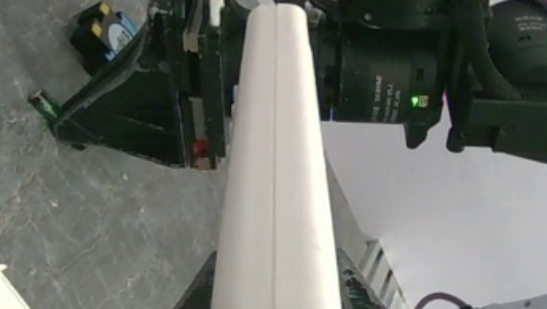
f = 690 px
Seen from the camera, pixel [377, 50] lies at a depth of 336 millimeters.
Pixel [77, 179] sits 400 millimeters from the camera.
The image puts pixel [322, 257] at a depth of 97 millimeters.
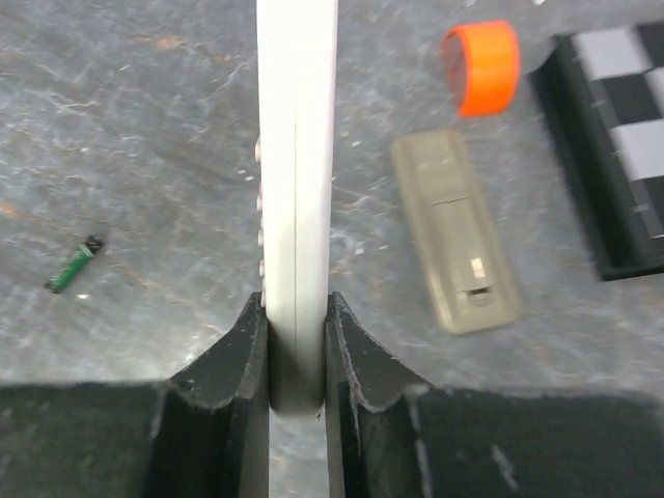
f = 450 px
Seen from the camera, pixel [157, 46] lies at a depth of 334 millimeters.
Pixel [327, 132] sits 98 millimeters from the camera.
The image puts pixel [525, 374] at a depth of 271 millimeters.
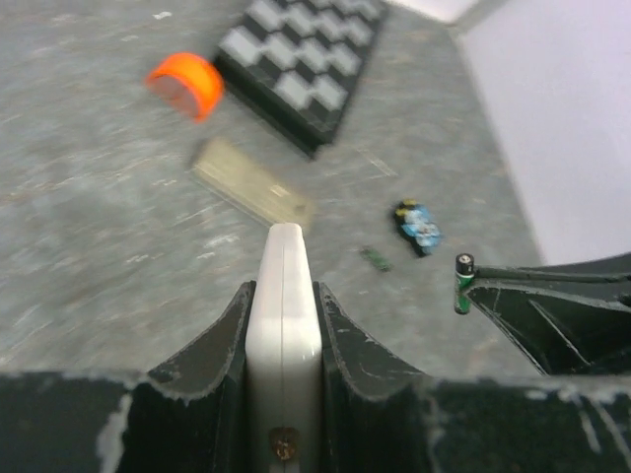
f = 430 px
Seen from the camera, pixel [235, 168] lies at a depth of 406 millimeters.
Pixel [624, 270] sits 246 millimeters from the camera.
The image puts pixel [422, 247] at a depth of 550 millimeters.
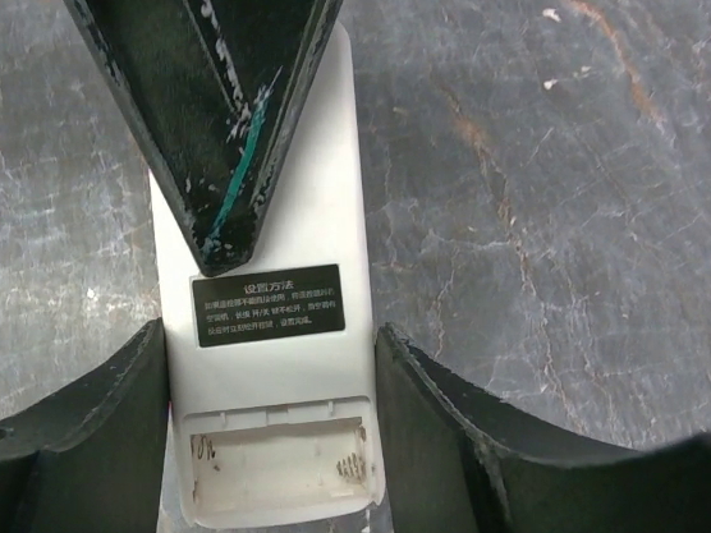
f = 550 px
Seen from the camera, pixel [599, 431] lies at a depth of 254 millimeters.
Pixel [393, 361] sits 122 millimeters from the camera.
The image puts pixel [524, 36] at a depth of 318 millimeters.
